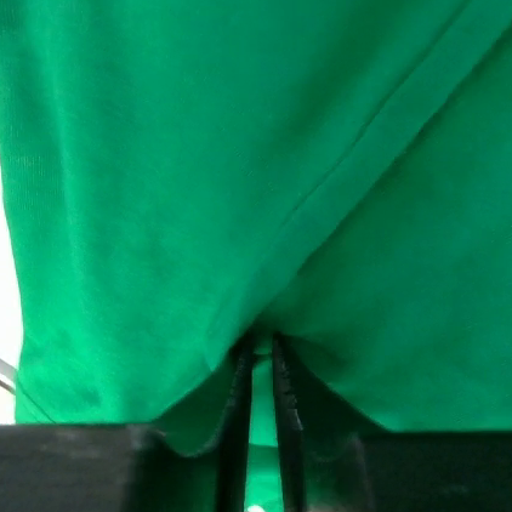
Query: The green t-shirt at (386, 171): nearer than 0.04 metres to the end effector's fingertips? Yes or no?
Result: no
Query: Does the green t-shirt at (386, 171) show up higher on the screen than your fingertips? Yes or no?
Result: yes
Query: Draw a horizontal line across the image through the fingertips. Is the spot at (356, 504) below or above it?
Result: below
